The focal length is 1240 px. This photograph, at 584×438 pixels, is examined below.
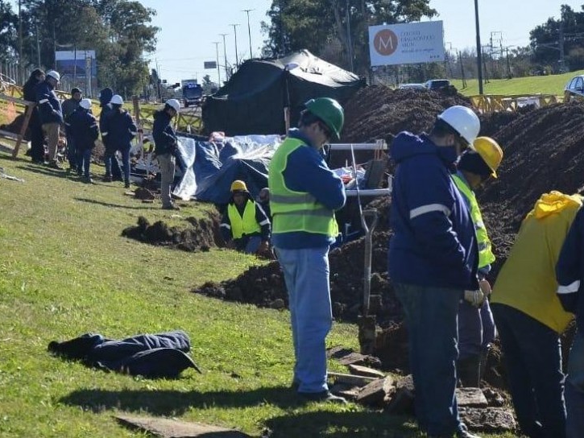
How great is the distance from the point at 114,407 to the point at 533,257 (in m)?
2.52

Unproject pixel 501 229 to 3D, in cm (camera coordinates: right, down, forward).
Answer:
(303, 16, 1785)

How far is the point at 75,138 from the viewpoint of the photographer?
84.0 ft

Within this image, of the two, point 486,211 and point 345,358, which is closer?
point 345,358

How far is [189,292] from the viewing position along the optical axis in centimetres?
1351

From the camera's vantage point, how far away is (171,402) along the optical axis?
24.6 ft

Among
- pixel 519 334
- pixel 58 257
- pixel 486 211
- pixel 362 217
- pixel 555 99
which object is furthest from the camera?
pixel 555 99

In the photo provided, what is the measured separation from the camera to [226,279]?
1503 cm

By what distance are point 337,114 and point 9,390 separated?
254cm

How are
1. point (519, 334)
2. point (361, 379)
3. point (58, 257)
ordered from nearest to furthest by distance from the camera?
1. point (519, 334)
2. point (361, 379)
3. point (58, 257)

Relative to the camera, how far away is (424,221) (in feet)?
21.5

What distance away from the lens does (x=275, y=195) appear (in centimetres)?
782

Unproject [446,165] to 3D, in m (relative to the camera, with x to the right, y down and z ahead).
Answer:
(0.84, -0.29, 6.74)

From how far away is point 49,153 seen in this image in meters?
26.8

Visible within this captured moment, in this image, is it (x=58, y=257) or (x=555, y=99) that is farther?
(x=555, y=99)

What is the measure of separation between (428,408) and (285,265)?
4.81 feet

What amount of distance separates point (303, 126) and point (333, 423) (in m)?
1.83

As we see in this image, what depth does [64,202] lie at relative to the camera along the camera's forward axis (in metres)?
20.0

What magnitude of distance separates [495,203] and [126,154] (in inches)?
322

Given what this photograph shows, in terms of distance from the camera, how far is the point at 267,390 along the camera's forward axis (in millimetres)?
8260

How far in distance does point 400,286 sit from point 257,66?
3341cm

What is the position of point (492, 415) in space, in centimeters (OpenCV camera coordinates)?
(123, 121, 759)

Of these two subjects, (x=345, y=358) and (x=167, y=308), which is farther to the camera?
(x=167, y=308)
